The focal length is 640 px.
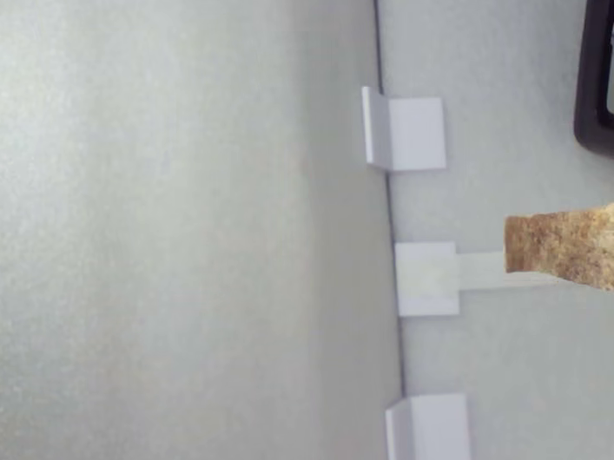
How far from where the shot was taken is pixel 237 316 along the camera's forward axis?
433mm

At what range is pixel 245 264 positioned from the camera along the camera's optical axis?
1.451ft

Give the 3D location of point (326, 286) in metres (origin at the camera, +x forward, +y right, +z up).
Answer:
(0.503, 0.015, -0.044)

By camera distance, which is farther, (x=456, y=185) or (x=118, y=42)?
(x=456, y=185)

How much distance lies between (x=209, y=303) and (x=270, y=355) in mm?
65

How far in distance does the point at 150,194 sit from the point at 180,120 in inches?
2.22

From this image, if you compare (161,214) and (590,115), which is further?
(590,115)

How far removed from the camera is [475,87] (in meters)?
0.639

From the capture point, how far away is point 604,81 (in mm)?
552

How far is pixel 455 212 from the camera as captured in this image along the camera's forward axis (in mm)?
634

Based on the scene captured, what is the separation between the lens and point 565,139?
25.53 inches

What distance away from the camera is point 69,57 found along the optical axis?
38.6 cm

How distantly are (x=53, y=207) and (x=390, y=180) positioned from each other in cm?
34.4

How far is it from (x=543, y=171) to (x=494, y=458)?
282mm

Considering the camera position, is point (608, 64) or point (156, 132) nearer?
point (156, 132)

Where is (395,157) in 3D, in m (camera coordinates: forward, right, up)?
(0.621, 0.084, 0.068)

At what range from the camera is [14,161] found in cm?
35.7

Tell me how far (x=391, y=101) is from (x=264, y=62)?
18.0 centimetres

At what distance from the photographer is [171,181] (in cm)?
41.3

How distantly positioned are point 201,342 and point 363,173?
229 mm

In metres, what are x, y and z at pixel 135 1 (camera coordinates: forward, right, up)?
(0.419, -0.108, 0.145)
